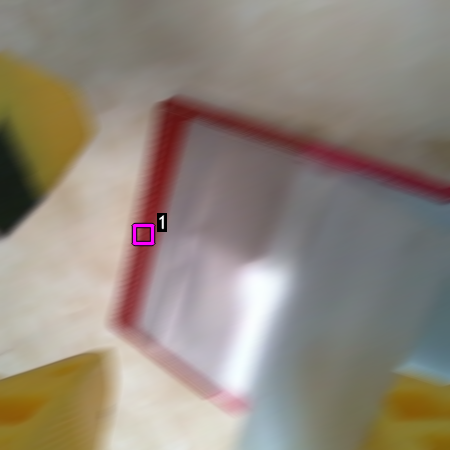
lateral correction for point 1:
left
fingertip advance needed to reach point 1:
8 cm
